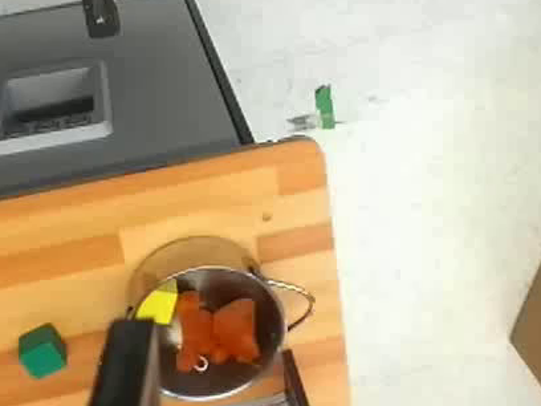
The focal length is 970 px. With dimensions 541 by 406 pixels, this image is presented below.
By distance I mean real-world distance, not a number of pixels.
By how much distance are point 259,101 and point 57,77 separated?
1.219 feet

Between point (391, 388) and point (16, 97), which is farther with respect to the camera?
point (391, 388)

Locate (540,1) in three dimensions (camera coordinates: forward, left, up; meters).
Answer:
(1.290, -0.354, 0.263)

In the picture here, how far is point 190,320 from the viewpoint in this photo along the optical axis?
76.5 cm

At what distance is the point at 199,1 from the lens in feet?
4.011

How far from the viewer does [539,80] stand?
1.340m

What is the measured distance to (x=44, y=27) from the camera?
1.138 m

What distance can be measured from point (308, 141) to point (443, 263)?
73.9 centimetres

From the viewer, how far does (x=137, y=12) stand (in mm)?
1126

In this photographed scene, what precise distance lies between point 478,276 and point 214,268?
811 millimetres

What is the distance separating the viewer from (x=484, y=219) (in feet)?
4.692

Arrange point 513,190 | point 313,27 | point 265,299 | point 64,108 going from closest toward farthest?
point 265,299, point 64,108, point 313,27, point 513,190

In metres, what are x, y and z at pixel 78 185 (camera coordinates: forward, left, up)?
(0.762, 0.150, 0.014)

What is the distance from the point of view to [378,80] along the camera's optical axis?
51.44 inches

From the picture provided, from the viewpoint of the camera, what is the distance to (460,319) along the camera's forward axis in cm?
150.7

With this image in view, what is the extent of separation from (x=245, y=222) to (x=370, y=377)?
0.813 meters

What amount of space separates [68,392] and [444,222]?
2.420ft

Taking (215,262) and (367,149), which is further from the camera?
(367,149)

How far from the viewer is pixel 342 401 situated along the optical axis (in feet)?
2.716

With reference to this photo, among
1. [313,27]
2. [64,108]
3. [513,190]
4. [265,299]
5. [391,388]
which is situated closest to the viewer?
[265,299]

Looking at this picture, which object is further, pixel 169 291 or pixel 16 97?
pixel 16 97

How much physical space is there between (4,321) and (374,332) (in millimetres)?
803

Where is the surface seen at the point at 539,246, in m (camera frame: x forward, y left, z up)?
(1.463, -0.404, -0.065)
